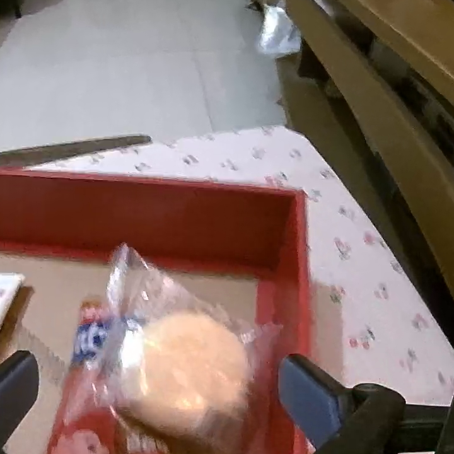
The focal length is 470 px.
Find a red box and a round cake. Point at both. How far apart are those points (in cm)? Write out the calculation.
Red box: at (183, 224), depth ≈ 28.7 cm
Round cake: at (186, 369), depth ≈ 20.0 cm
Difference across the image ≈ 6.8 cm
Depth difference = 28.7 − 20.0 = 8.7 cm
Straight-line distance = √(difference across the image² + depth difference²) = √(6.8² + 8.7²) = 11.0 cm
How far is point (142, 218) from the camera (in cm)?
28.9
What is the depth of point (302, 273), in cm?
21.6
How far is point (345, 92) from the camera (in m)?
0.478
